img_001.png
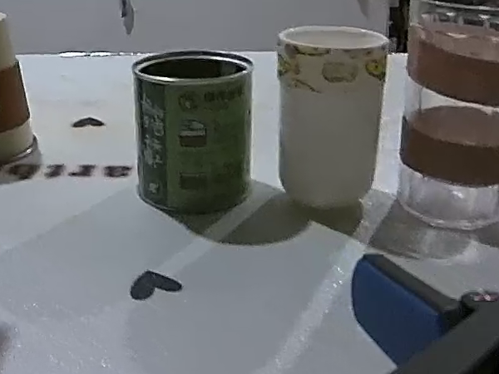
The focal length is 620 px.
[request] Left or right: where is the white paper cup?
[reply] Right.
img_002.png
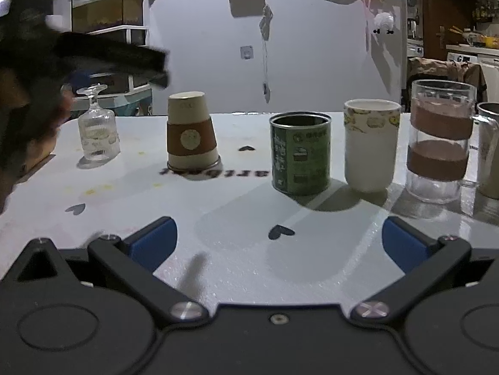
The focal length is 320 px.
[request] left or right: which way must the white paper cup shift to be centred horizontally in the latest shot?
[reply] Left.
